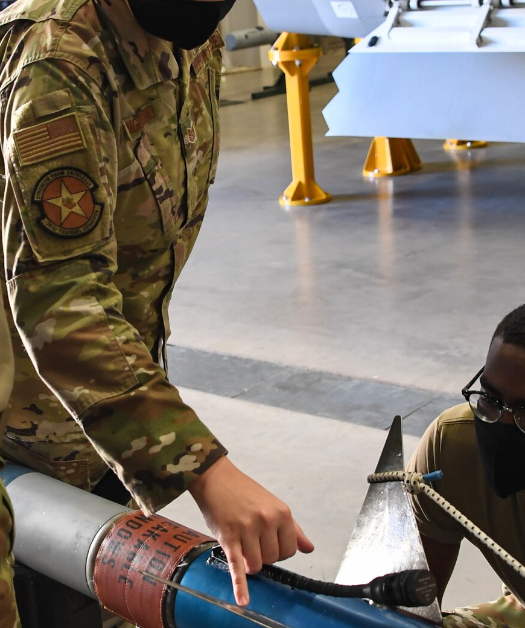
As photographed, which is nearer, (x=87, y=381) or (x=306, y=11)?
(x=87, y=381)

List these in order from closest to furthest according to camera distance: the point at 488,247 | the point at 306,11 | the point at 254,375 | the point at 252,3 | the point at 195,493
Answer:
the point at 195,493
the point at 254,375
the point at 488,247
the point at 306,11
the point at 252,3

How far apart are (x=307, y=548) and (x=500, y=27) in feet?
15.4

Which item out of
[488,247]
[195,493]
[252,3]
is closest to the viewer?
[195,493]

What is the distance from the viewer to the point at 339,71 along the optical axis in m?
6.18

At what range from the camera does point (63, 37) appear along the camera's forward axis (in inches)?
58.2

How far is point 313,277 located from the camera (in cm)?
530

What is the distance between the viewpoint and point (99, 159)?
1.45 metres

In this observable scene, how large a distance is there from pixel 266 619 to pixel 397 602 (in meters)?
0.19

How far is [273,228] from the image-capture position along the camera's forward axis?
20.6ft

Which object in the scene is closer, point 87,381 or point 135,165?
point 87,381

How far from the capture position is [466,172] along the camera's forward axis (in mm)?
7417

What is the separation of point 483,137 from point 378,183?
1.68 m

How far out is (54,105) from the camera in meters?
1.41

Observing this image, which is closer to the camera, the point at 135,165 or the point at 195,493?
the point at 195,493

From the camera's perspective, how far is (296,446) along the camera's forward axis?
3.47 metres

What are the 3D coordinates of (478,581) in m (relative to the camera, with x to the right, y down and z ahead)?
(0.49, 0.61, 2.61)

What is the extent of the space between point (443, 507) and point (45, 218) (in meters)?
0.58

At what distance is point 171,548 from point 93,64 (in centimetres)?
67

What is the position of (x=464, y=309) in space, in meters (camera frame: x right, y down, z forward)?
(0.82, -0.02, 4.62)

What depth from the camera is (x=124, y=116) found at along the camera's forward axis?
1600 millimetres

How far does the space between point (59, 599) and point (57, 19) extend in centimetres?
93

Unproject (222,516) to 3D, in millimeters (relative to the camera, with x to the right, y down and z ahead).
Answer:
(-45, 223, 1246)
